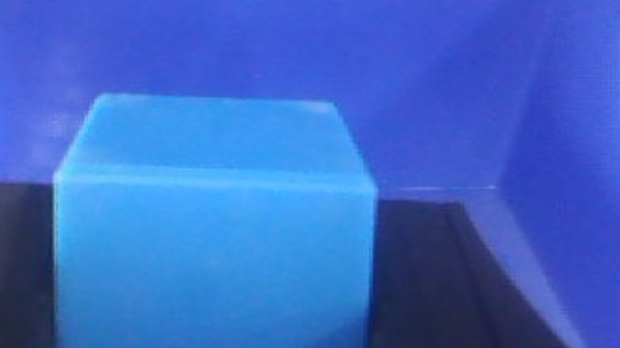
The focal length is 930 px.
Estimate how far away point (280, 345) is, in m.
0.104
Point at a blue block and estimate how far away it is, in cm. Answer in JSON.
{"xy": [218, 216], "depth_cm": 10.1}
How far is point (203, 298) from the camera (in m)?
0.103
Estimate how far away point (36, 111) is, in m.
0.481
